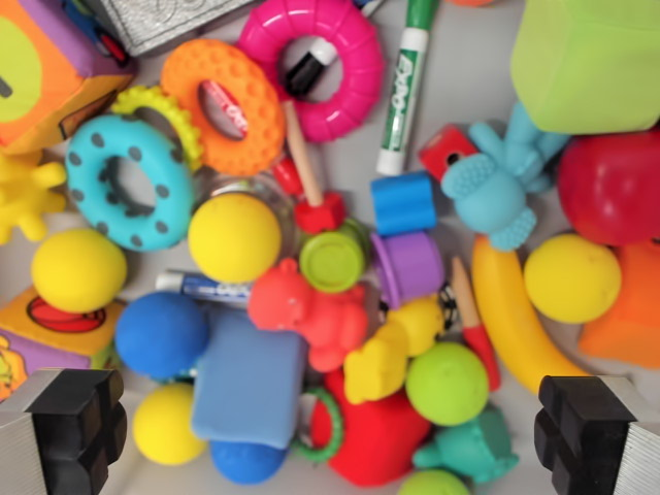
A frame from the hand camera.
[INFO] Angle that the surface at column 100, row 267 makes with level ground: 56°
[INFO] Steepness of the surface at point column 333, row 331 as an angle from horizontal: 11°
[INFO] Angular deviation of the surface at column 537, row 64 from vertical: 7°
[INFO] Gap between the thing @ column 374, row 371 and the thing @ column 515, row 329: 2.6 centimetres
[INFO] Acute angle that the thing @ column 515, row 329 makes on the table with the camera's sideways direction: 56°
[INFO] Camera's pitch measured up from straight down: 19°
